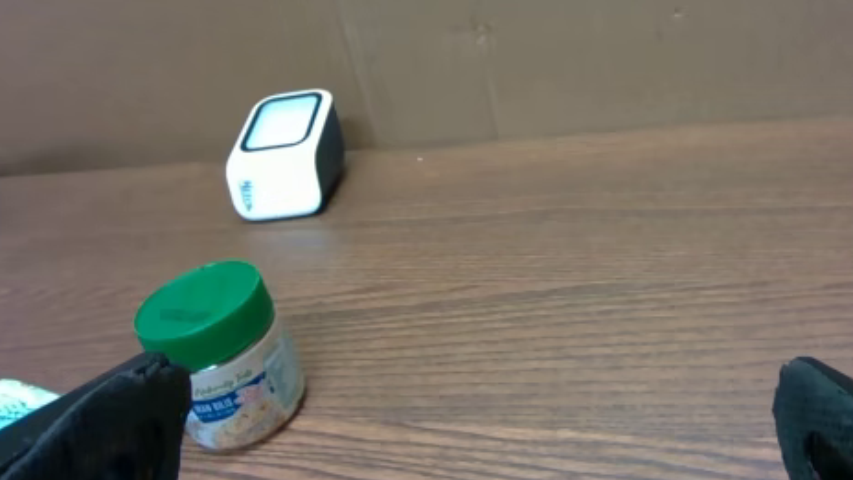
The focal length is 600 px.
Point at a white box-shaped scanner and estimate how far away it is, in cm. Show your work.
Pixel: (284, 168)
Edges: (228, 161), (342, 148)
Span in the image = √((342 − 228)² + (161 − 148)²) = 115 px
Physical span ≈ 10.8 cm
Depth = focal length × physical span / span in the image = 600 × 10.8 / 115 = 56.3 cm
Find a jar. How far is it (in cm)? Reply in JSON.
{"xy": [206, 319], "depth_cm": 29.9}
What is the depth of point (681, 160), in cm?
54.0
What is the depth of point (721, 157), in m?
0.534
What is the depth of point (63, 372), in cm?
41.6
